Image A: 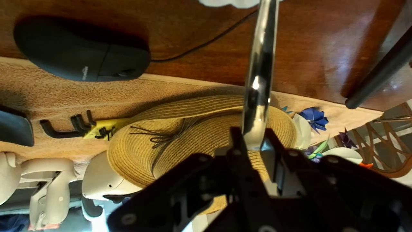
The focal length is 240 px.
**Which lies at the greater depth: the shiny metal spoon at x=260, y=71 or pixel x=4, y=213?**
pixel x=4, y=213

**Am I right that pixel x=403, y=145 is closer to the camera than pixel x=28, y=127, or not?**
no

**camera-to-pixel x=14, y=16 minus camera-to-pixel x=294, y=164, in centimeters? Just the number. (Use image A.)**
6.3

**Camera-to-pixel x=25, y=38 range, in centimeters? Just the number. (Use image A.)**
18.3

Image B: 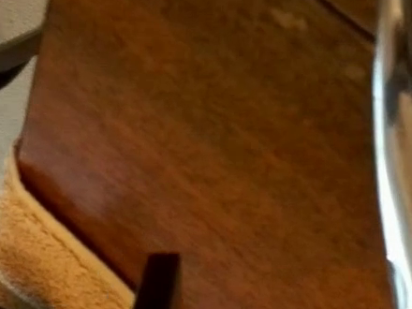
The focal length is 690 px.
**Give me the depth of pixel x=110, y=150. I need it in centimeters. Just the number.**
23.6

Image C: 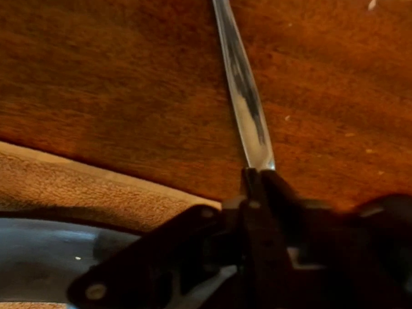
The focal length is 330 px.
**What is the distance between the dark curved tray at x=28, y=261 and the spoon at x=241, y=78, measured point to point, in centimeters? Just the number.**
19.4

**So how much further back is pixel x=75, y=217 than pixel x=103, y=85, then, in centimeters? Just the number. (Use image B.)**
4.6

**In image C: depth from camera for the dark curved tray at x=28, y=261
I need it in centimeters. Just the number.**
23.6

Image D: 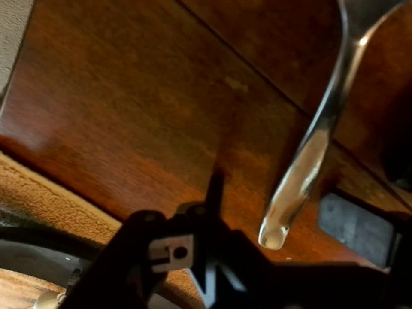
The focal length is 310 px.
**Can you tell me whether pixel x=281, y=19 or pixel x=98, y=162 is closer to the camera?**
pixel x=281, y=19

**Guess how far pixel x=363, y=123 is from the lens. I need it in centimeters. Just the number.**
12.0

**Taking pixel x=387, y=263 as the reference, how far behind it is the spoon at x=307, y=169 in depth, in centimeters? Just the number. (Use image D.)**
5.1

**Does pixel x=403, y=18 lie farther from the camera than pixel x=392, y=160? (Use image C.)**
no

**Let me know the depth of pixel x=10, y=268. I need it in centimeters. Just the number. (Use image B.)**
29.9

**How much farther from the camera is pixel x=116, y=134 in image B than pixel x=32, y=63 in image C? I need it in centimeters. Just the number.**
6.2

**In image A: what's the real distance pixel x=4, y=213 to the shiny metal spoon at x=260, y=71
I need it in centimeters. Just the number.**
486.1

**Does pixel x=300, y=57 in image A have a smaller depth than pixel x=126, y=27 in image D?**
no

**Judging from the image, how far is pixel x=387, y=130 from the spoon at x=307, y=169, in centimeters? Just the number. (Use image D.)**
3.4

